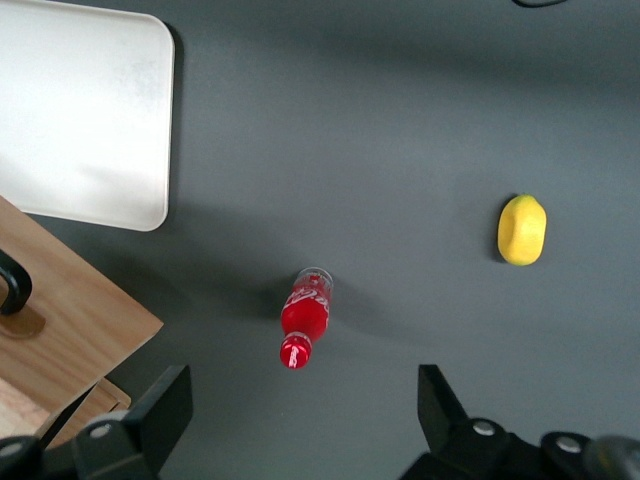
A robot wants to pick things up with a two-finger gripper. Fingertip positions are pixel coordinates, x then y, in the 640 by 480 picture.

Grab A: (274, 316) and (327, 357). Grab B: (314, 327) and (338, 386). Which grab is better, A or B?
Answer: A

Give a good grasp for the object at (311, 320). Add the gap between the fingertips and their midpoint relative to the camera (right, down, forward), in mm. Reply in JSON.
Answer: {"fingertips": [[275, 327], [324, 341]], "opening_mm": 50, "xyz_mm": [-25, 93, 379]}

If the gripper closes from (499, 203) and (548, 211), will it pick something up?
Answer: Yes

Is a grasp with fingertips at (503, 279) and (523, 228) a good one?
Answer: No

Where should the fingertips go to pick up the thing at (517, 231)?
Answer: [[481, 233], [553, 232]]

